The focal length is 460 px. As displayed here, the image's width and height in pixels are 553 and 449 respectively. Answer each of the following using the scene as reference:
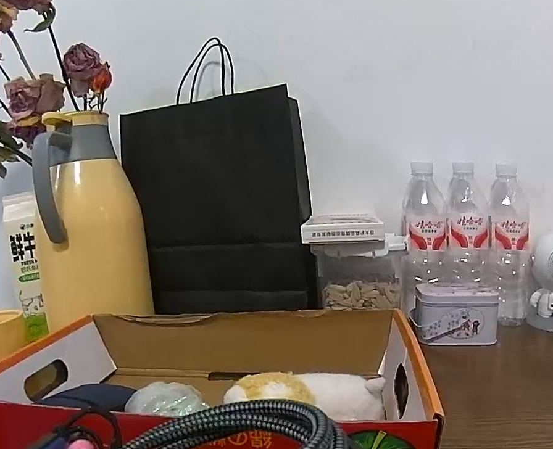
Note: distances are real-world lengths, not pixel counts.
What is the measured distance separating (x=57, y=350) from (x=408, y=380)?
31.8 centimetres

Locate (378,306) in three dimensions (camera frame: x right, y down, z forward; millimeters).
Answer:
(125, 95, 545)

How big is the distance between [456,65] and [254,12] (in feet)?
1.034

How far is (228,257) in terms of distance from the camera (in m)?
0.600

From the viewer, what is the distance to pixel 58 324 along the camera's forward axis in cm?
49.0

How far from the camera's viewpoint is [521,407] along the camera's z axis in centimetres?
34.5

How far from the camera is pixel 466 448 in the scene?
0.952ft

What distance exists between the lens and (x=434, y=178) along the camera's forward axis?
652 millimetres

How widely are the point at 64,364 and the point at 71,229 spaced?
158 millimetres

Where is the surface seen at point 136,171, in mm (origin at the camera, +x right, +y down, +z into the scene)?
(-194, -79, 629)

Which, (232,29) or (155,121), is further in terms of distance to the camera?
(232,29)

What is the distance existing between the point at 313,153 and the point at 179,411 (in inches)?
18.98

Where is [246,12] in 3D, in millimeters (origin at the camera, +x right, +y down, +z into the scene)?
(-33, -346, 685)

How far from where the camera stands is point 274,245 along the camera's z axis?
0.582 meters

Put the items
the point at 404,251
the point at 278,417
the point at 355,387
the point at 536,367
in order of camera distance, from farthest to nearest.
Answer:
the point at 404,251 → the point at 536,367 → the point at 355,387 → the point at 278,417

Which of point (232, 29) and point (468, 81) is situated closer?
point (468, 81)

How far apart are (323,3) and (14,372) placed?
0.653 m

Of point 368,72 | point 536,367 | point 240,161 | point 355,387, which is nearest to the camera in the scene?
point 355,387

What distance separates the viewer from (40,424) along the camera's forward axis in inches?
9.22

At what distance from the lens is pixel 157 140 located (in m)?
0.623

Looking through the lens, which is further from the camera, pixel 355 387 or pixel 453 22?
pixel 453 22

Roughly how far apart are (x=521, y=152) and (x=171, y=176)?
0.518 metres

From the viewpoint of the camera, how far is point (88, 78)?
55.4cm
